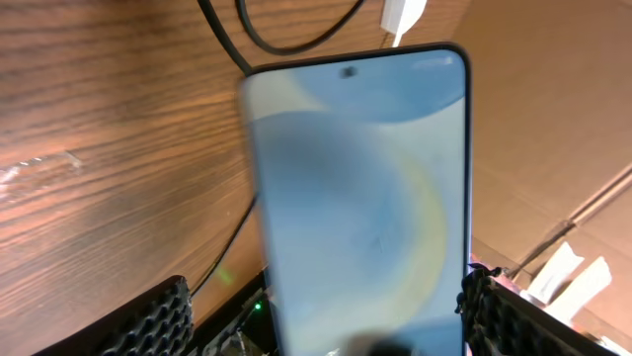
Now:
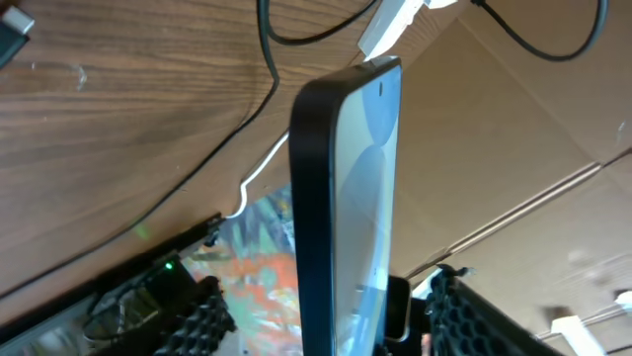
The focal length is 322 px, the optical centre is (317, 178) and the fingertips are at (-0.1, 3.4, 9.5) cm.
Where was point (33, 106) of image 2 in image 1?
[40, 205]
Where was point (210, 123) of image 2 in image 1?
[243, 159]
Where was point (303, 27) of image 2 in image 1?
[304, 29]
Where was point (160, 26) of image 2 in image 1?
[134, 84]
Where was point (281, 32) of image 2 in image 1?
[280, 43]
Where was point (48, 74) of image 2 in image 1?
[37, 170]
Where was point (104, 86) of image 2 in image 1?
[103, 163]
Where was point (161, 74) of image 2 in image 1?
[160, 131]
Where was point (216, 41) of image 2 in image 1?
[207, 77]
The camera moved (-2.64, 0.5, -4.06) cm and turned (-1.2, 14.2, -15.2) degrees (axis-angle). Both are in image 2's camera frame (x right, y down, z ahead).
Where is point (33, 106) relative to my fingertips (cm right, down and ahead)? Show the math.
Same point in image 1: (40, 205)
Lens distortion: small
Corrected for the turn = (40, 205) rotated by (1.2, -14.2, 15.2) degrees = (-136, 96)
Shift in x = -136 - 33 = -169 px
Pixels from centre = -136 - 317 = -453 px
Depth = (focal length * move right - pixels from centre * move ahead) / shift = (322 * (-2.64) - (-453) * (-4.06)) / (-169) = (-850.08 - 1839.18) / (-169) = -2689.26 / (-169) = 15.9 cm
Right of the camera ~ -14.2 cm
Down from the camera ~ -3.6 cm
From the fingertips = (right, down, depth) - fingertips = (-14.2, -3.6, 15.9) - (-0.1, 3.4, 9.5) = (-14.1, -7.0, 6.4) cm
Would the fingertips close on that exact spot? no
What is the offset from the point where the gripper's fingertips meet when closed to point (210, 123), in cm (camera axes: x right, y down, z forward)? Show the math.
Same point in image 1: (243, 159)
Lens distortion: small
Corrected for the turn = (243, 159) rotated by (1.2, -14.2, 15.2) degrees = (162, 118)
Shift in x = 162 - 210 = -48 px
Pixels from centre = 162 - 317 = -155 px
Depth = (focal length * move right - pixels from centre * move ahead) / shift = (322 * (-2.64) - (-155) * (-4.06)) / (-48) = (-850.08 - 629.3) / (-48) = -1479.38 / (-48) = 30.8 cm
Right of the camera = (x - centre x) * depth / focal length = (210 - 317) * 30.8 / 322 = -10.2 cm
Down from the camera = (y - centre y) * depth / focal length = (123 - 178) * 30.8 / 322 = -5.3 cm
From the fingertips = (right, down, depth) - fingertips = (-10.2, -5.3, 30.8) - (-0.1, 3.4, 9.5) = (-10.1, -8.7, 21.3) cm
Would the fingertips close on that exact spot? no
